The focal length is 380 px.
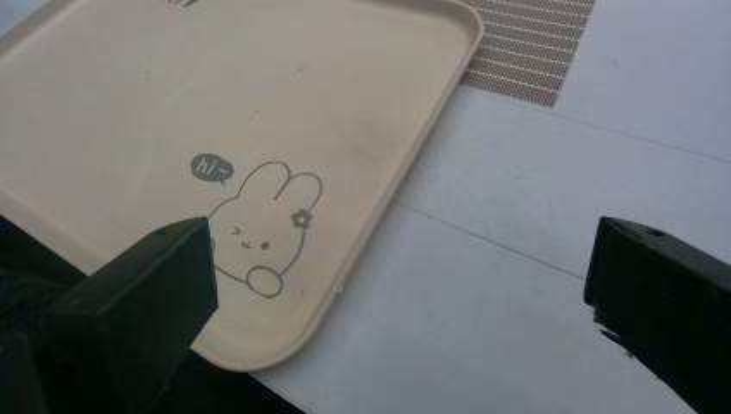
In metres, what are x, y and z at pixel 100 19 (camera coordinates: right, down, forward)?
(-0.236, -0.167, 0.332)

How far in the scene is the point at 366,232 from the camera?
0.187m

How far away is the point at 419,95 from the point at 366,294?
129 millimetres

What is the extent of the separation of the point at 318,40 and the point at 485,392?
0.814 ft

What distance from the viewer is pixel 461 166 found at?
21.0 cm

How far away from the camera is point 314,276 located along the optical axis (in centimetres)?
18.8

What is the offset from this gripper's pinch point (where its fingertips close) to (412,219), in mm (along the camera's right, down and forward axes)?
(17, 1, 85)

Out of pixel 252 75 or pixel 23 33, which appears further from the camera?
pixel 23 33

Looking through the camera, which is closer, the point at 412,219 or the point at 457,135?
the point at 412,219

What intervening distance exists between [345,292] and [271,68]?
17.5 centimetres

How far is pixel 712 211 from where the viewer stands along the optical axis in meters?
0.183

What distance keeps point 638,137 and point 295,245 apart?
7.80 inches

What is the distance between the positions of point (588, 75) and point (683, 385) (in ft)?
0.704

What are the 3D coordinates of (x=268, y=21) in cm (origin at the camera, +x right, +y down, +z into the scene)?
(-7.7, -14.7, 29.6)

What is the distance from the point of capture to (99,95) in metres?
0.281

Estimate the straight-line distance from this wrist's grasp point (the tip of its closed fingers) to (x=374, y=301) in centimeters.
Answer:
7.7

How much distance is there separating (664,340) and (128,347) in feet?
0.317

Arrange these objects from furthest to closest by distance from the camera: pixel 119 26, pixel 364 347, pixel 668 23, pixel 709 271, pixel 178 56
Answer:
pixel 119 26, pixel 178 56, pixel 668 23, pixel 364 347, pixel 709 271

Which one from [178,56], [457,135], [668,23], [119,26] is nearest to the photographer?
[457,135]

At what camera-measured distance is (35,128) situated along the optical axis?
272 mm

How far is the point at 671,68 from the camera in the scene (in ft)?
0.745

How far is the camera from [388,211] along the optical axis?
202mm

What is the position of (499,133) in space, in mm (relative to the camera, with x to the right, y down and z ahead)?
(78, -42, 218)

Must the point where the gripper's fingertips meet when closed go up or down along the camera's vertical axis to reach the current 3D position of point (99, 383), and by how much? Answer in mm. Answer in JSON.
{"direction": "down", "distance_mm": 20}

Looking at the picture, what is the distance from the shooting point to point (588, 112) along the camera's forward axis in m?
0.218

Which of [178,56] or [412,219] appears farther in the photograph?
[178,56]

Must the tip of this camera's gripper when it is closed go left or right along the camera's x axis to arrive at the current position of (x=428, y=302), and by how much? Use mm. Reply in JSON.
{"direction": "right", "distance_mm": 21}
